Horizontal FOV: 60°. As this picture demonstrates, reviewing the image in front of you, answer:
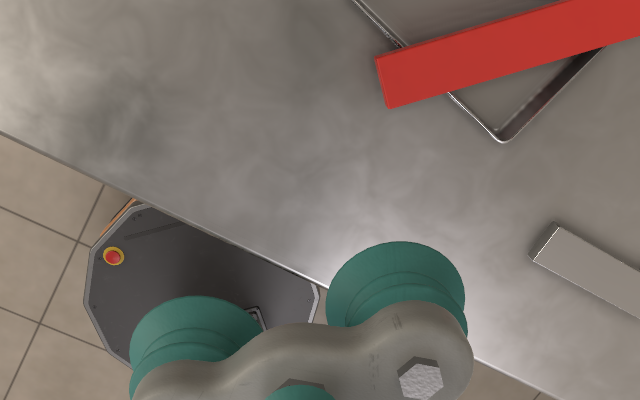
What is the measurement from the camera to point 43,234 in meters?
1.510

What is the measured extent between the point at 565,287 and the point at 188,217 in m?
0.450

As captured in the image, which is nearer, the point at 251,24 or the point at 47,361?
the point at 251,24

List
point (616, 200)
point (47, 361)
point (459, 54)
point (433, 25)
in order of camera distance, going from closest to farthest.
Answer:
point (459, 54) < point (433, 25) < point (616, 200) < point (47, 361)

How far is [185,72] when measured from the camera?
1.788 feet

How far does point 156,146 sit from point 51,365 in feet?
4.555

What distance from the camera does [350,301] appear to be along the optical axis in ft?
0.405

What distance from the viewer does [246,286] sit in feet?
4.306

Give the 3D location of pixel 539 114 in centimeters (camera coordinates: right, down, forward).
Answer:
(23.1, -9.0, 57.9)

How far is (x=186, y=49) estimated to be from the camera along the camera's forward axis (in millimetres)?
537

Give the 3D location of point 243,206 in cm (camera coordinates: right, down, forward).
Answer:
(-8.4, 0.7, 60.0)

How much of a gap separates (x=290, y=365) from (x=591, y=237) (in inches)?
24.46

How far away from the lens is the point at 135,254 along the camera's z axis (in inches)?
49.89

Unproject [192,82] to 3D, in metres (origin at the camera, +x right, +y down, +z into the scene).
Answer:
(-0.127, -0.117, 0.549)

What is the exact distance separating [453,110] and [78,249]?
4.194ft

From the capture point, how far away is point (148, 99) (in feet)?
1.813

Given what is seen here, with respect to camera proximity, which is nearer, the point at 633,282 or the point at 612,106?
the point at 612,106

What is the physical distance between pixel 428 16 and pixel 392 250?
0.463 m

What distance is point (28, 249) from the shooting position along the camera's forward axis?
1.524 meters

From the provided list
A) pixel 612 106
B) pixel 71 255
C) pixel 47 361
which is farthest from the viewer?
pixel 47 361

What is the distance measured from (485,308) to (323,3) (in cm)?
39.9

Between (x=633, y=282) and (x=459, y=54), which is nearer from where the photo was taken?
(x=459, y=54)

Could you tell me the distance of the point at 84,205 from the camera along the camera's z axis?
1.486m
